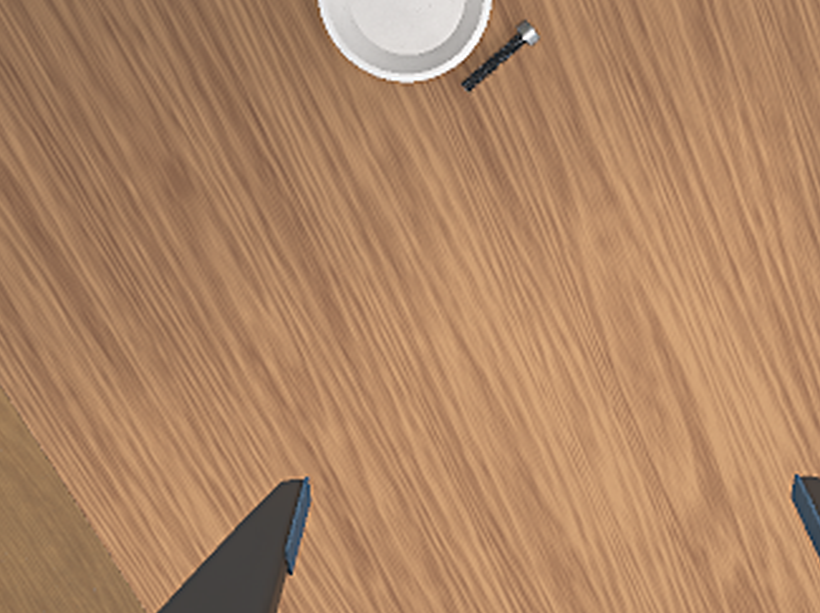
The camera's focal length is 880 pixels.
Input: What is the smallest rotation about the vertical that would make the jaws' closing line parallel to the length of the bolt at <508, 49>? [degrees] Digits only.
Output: 40
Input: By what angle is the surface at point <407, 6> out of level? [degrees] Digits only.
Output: 0
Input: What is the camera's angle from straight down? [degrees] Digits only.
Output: 18
